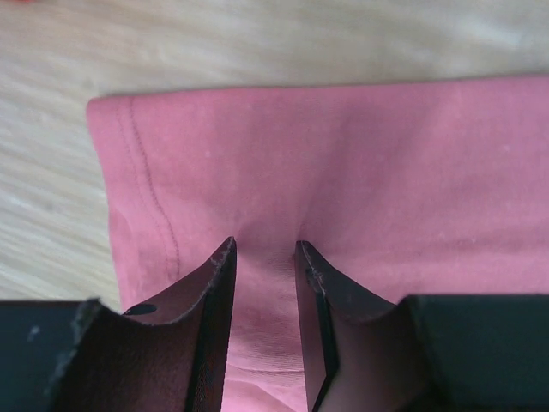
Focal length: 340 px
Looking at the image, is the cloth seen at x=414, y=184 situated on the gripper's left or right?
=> right
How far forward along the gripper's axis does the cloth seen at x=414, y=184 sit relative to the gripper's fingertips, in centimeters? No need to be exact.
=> 1
